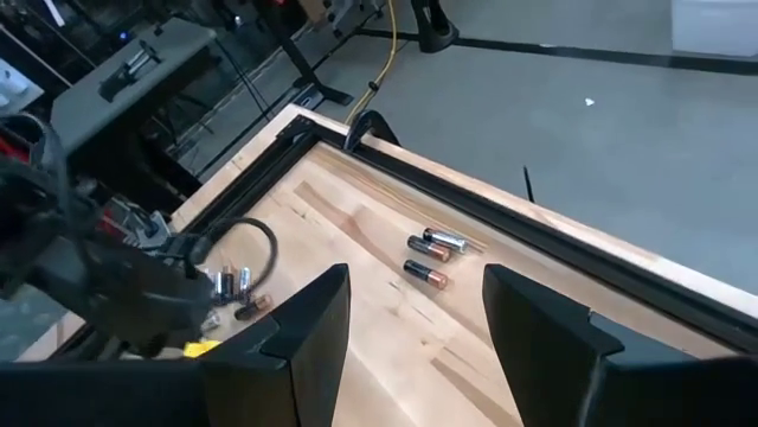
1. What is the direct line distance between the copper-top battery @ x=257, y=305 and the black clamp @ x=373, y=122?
30.1 cm
